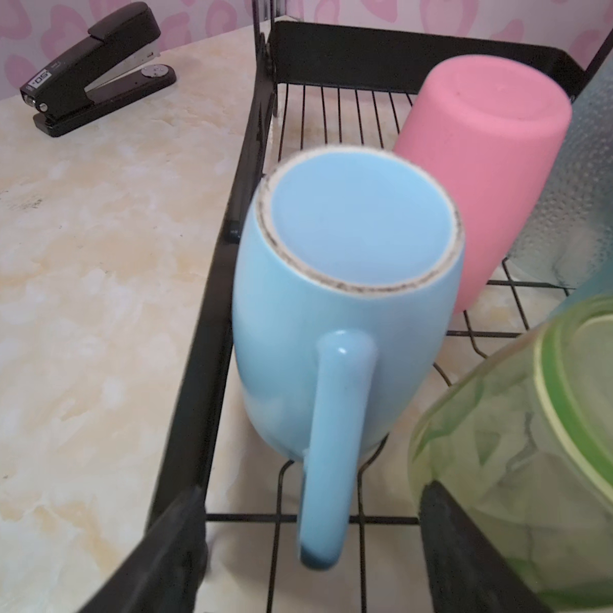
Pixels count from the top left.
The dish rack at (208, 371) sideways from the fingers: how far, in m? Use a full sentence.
The arm's lateral step to align the jaws with the dish rack at (208, 371) is 0.042 meters left.
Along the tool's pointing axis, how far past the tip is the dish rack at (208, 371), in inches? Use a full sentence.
The along-axis distance from the fingertips to the dish rack at (208, 371) works out to 2.4 inches.
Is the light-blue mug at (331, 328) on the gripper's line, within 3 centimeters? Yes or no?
No
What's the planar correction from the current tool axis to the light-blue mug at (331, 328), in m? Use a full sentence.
In the gripper frame, pointing the fingers straight at the light-blue mug at (331, 328) calls for a shift of 0.006 meters right and 0.046 meters up.
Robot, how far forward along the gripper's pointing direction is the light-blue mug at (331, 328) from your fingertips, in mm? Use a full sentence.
Along where the gripper points, the separation between its tips and the light-blue mug at (331, 328) is 10 millimeters.
